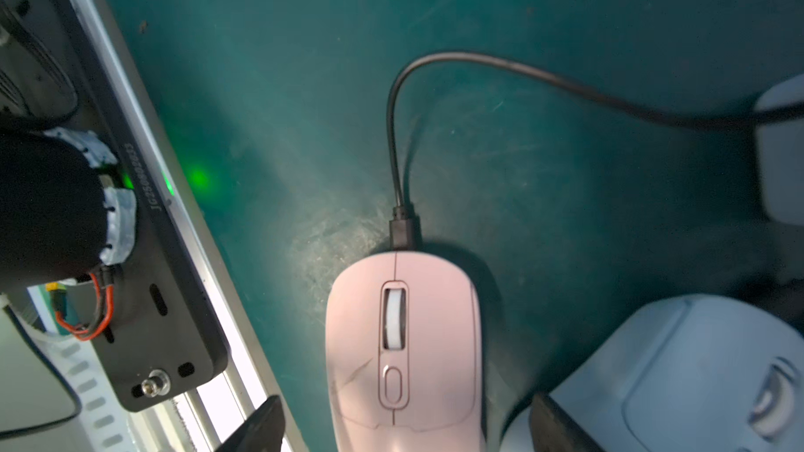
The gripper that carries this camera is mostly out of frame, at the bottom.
- Which is closer to the end-of-arm tool, the pale blue mouse located at (x=687, y=389) or the pink mouse located at (x=405, y=389)? Reply in plain English.
- The pink mouse is the closer one.
